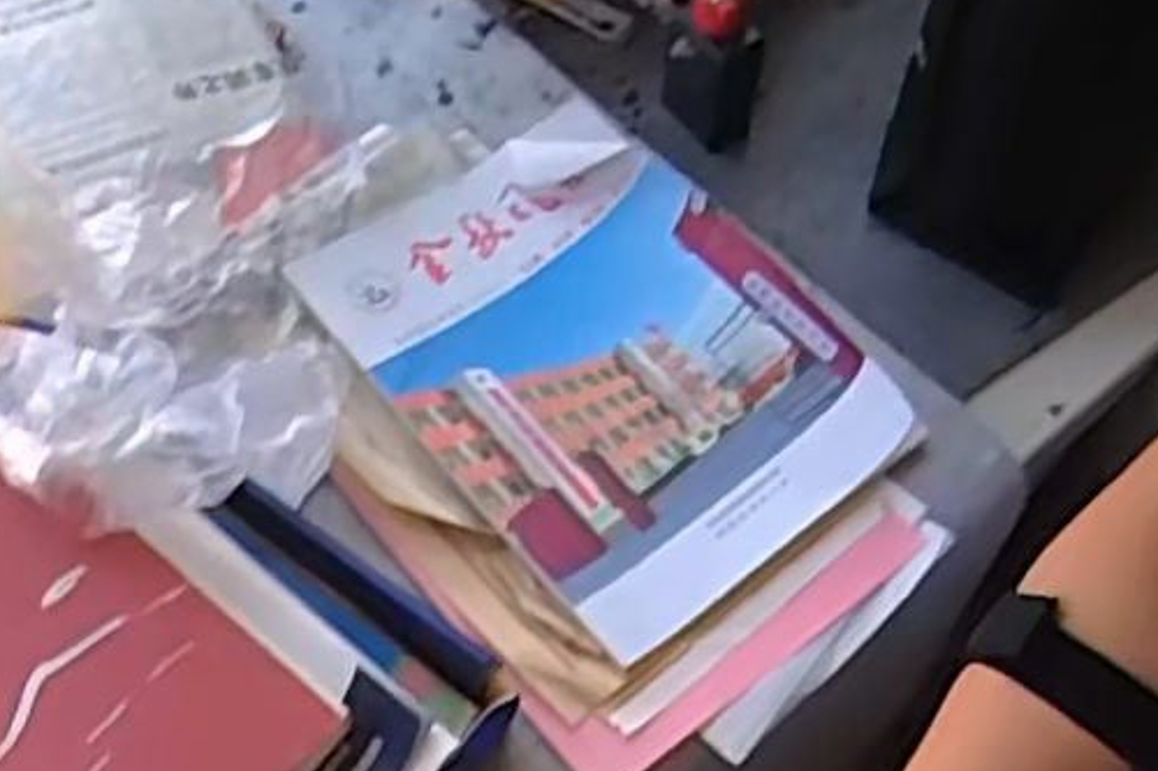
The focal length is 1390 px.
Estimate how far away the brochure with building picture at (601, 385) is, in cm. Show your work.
Edge pixels: (447, 181), (777, 555)
Physical size ≈ 25.5 cm
Apparent size = √((777 − 447)² + (555 − 181)²) = 499 px
Depth = focal length × physical size ÷ apparent size = 1390 × 25.5 ÷ 499 = 71.0 cm
